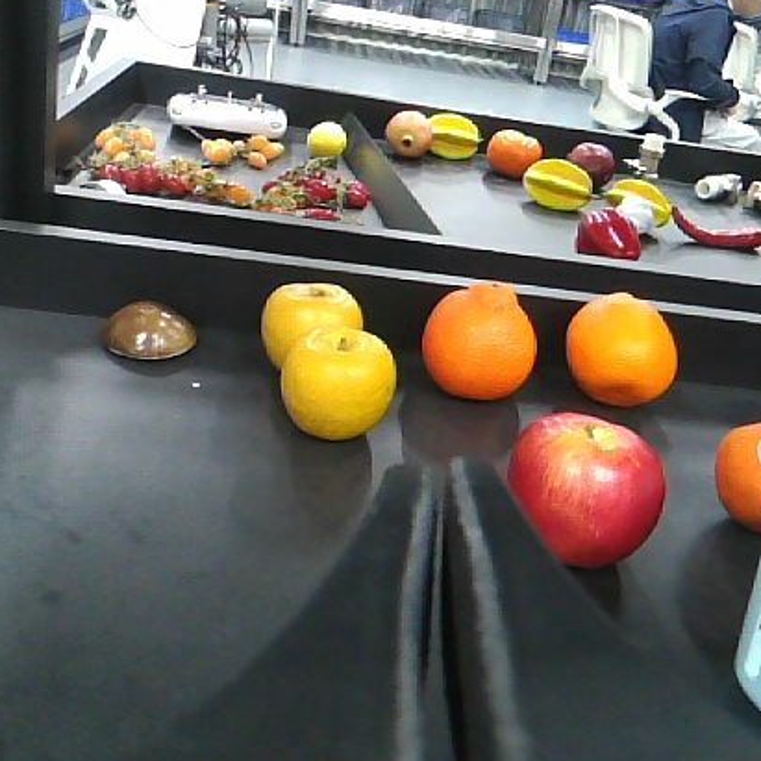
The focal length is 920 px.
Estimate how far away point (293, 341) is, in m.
0.71
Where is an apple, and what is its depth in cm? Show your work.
Location: (587, 486)
Opposite edges: (529, 425), (643, 539)
Apparent size = √((643 - 529)² + (539 - 425)²) = 161 px
Real size ≈ 9.6 cm
Depth = focal length × real size / apparent size = 920 × 9.6 / 161 = 54.9 cm
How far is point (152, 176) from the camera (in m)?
1.10
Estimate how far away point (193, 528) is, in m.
0.55
